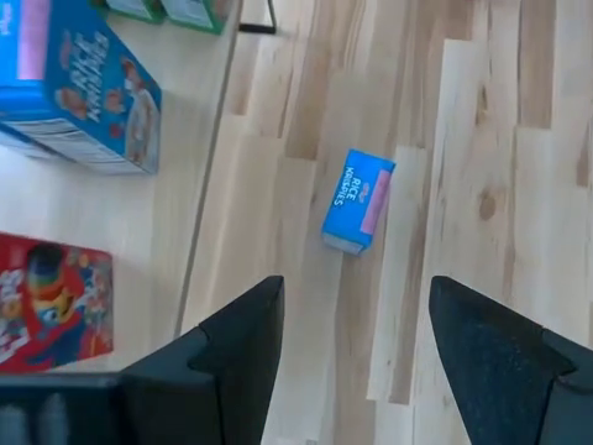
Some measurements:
Out of the shelf at (41, 210) and the point at (500, 25), which is closer in?
[A] the point at (500, 25)
[B] the shelf at (41, 210)
-> B
Distance from the shelf at (41, 210) to the point at (31, 35)?
[A] 15.8 cm
[B] 7.5 cm
[C] 33.1 cm
[D] 69.5 cm
-> A
Which one is more distant from the lens: the point at (425, 53) or the point at (31, 35)?
[A] the point at (31, 35)
[B] the point at (425, 53)
-> B
how far between the point at (409, 356) and the point at (337, 160)
[A] 10.8 cm
[B] 23.0 cm
[C] 48.9 cm
[D] 104.1 cm
-> B
